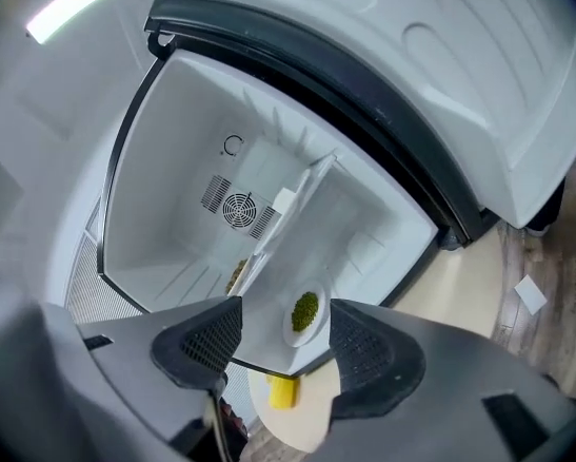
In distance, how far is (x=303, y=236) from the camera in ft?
1.27

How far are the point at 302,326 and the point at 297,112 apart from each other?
1.187 feet

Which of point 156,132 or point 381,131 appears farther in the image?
point 156,132

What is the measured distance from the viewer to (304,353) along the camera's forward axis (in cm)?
26.8

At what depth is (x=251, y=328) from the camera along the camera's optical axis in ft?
1.01

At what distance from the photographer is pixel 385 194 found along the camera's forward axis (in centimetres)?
18.5

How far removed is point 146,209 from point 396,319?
358 mm

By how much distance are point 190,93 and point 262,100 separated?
0.13 m

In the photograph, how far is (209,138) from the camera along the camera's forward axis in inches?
11.41

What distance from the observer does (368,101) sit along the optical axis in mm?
83

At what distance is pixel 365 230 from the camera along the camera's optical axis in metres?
0.31

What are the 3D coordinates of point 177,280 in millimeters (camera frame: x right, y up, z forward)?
(-236, -108, 296)

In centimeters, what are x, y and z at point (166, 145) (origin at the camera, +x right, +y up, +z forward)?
(-19.1, 13.3, 19.4)

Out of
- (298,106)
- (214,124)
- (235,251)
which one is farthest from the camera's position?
(235,251)

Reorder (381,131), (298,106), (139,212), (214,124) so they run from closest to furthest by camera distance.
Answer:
(381,131) < (298,106) < (139,212) < (214,124)

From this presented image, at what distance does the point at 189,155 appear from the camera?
26.5 centimetres

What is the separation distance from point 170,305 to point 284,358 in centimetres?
24.8

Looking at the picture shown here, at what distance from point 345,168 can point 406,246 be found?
5.83 inches

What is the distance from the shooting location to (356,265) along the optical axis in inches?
11.32

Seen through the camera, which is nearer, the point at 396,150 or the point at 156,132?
the point at 396,150

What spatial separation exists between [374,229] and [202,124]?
385mm

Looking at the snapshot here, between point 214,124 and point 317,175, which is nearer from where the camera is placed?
point 317,175

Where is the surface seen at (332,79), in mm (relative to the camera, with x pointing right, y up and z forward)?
(30, 102, 80)
